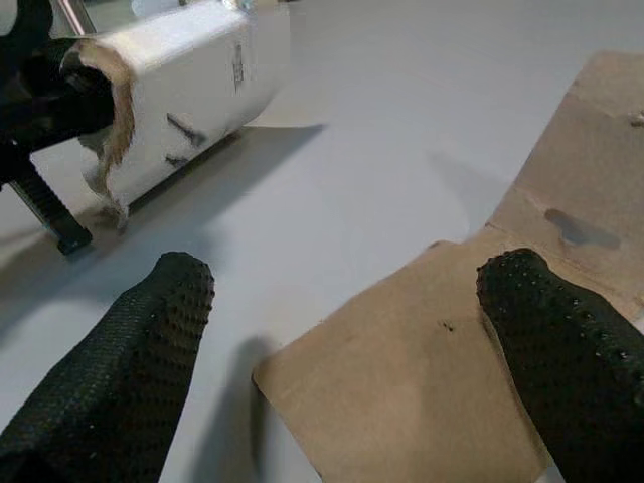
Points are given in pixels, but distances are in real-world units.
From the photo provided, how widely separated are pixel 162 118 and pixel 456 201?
0.128 m

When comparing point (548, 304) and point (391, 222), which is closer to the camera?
point (548, 304)

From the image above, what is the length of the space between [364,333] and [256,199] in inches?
4.22

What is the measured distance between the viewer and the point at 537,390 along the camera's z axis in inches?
3.04

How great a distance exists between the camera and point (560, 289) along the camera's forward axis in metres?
0.076

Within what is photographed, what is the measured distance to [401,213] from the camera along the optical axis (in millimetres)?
174

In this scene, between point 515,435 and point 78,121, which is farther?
point 78,121

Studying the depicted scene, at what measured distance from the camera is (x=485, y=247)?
14.6cm

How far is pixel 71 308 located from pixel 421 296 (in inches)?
5.56

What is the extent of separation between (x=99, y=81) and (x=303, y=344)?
12.8 cm

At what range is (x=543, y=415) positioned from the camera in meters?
0.075

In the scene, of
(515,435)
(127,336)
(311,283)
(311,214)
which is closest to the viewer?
(127,336)

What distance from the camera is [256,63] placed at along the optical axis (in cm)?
20.2

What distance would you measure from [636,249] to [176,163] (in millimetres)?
182

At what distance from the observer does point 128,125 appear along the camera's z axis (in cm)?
15.8

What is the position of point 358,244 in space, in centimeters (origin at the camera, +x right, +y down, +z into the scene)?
(1.6, 0.2, 16.4)

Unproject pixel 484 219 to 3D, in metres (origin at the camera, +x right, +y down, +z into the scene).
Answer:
(0.066, -0.007, 0.160)

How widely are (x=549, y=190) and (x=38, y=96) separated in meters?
0.192

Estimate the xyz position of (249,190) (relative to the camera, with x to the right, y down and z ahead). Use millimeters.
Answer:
(-37, -25, 214)

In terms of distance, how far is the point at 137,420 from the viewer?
0.063 m

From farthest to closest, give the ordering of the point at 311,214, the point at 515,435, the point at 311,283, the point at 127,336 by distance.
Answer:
the point at 311,214
the point at 311,283
the point at 515,435
the point at 127,336

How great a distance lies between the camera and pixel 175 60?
160 mm

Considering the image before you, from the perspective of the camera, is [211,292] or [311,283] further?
[311,283]
